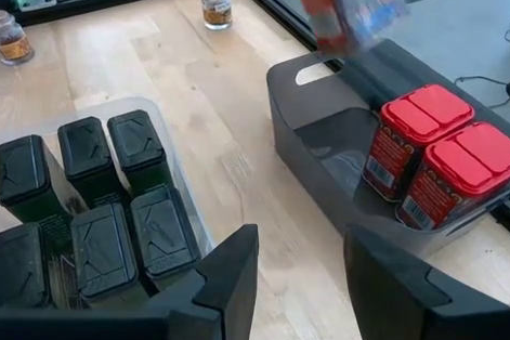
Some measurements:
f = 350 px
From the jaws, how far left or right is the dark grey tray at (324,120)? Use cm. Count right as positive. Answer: 5.3
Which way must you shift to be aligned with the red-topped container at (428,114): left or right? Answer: right
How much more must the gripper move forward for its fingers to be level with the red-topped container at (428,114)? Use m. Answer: 0.173
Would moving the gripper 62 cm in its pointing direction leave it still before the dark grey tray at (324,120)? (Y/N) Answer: N
